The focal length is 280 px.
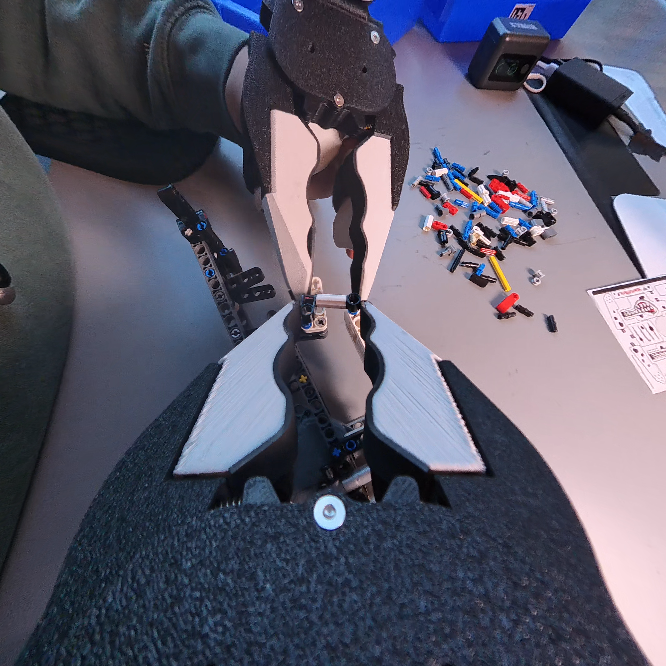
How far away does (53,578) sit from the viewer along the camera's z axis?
15.4 cm

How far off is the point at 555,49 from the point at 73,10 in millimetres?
683

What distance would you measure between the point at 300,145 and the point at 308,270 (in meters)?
0.064

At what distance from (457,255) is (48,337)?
13.35 inches

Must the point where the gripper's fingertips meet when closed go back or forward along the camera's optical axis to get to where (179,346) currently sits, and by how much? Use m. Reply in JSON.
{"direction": "forward", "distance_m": 0.058}

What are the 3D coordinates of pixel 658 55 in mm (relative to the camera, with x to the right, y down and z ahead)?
(2624, -2235, 2252)

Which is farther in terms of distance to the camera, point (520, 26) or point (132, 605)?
point (520, 26)

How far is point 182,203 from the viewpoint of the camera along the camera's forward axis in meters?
0.149

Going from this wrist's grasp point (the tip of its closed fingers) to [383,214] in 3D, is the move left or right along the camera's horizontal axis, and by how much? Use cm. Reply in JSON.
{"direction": "right", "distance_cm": 3.0}

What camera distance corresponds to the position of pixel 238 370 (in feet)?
0.298

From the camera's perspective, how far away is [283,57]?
136 mm

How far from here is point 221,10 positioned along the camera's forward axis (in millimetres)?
301

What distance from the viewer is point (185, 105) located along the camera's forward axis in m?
0.218

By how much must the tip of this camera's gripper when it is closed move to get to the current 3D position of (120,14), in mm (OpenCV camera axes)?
(-147, -205, 40)

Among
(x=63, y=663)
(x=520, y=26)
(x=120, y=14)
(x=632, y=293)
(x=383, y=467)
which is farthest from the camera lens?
(x=520, y=26)

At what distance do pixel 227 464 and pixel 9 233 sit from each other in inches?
9.09

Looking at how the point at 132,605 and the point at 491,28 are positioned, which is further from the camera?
the point at 491,28

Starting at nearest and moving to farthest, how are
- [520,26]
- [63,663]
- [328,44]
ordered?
[63,663] < [328,44] < [520,26]

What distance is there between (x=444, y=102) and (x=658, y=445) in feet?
1.467

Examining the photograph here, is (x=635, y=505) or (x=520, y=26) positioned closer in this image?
(x=635, y=505)

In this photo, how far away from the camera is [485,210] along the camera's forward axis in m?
0.302

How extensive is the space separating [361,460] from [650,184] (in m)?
0.534

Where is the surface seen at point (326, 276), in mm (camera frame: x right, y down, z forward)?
(-5, -51, 251)

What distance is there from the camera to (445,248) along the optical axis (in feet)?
0.925

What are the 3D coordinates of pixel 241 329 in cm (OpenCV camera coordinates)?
(-5.2, -0.2, 15.9)

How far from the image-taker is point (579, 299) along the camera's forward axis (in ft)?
0.919

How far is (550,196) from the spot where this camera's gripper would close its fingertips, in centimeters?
34.9
